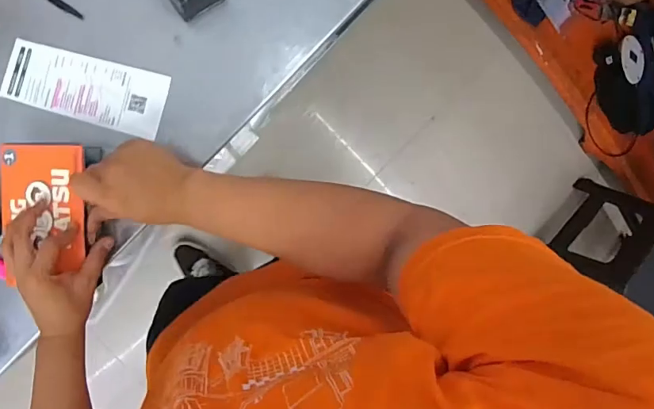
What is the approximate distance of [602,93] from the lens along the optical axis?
50.90 inches

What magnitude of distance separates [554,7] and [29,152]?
1.353m

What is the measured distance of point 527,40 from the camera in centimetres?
129.3

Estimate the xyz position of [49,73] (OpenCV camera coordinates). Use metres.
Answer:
(-0.339, -0.155, 0.511)

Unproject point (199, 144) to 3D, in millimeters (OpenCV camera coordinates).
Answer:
(-149, -70, 555)

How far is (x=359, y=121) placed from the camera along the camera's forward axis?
139.3 centimetres

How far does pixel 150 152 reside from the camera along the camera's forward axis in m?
0.462

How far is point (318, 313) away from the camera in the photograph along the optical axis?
44.2 cm

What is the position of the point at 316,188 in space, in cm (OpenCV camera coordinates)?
(-1.0, -1.5, 44.6)

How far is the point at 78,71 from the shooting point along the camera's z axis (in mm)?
516

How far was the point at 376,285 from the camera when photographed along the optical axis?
1.465 ft

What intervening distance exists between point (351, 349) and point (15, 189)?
0.405 metres

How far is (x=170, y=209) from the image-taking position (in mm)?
464

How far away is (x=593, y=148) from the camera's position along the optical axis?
4.454ft
